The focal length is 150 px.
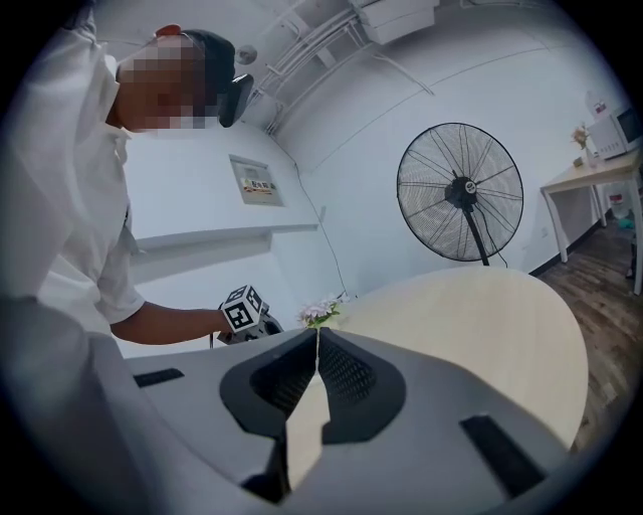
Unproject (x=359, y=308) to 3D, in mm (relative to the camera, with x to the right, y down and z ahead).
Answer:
(198, 283, 772)

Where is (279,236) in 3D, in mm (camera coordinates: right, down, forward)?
(-362, -157, 1272)

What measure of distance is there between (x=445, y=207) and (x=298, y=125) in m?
2.051

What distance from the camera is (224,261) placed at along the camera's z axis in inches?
36.40

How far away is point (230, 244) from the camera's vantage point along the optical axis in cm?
100.2

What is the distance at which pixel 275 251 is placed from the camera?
1.238 m

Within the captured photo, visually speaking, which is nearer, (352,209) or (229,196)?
(229,196)

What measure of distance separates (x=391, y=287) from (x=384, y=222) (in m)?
0.831

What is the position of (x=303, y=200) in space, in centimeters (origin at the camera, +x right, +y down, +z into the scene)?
(-21.1, -63.7, 170.8)

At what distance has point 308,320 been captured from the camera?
1.844 ft

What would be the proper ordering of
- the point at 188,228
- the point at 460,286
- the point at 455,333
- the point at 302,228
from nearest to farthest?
1. the point at 455,333
2. the point at 460,286
3. the point at 188,228
4. the point at 302,228

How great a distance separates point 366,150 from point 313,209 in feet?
2.928

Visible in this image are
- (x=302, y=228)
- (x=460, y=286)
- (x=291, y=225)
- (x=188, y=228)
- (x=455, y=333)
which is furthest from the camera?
(x=302, y=228)

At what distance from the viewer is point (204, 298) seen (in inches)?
29.19

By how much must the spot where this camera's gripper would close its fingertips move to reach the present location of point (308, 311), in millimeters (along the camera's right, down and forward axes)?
(-43, 161, 451)

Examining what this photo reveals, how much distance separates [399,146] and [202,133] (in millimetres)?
1851

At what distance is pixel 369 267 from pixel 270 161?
5.378 feet

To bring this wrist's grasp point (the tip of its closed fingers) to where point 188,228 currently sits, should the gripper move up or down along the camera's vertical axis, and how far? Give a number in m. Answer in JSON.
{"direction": "up", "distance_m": 0.196}

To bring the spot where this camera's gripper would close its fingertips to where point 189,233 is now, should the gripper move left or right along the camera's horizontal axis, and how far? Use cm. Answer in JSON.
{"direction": "left", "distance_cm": 72.1}

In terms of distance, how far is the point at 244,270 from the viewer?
1018 mm

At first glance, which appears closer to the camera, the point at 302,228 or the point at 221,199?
the point at 221,199

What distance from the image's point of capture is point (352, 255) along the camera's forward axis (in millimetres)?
1698

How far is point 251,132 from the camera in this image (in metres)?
1.484

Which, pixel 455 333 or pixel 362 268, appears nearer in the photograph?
pixel 455 333

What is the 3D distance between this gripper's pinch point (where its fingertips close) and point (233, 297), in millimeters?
276

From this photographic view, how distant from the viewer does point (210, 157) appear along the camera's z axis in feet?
3.034

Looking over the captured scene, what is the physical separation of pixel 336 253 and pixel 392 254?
638mm
